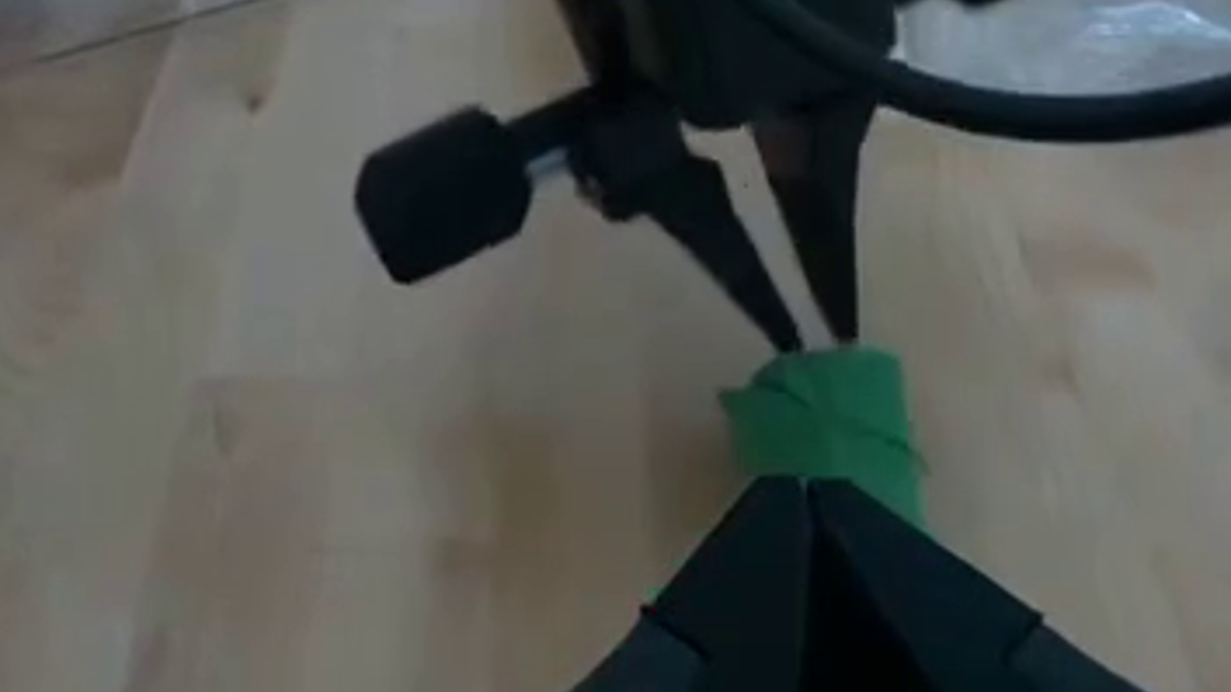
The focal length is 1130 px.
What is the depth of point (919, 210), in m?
0.386
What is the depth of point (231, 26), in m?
0.442
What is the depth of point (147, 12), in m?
0.445
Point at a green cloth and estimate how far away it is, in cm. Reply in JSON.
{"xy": [818, 412], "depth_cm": 27.1}
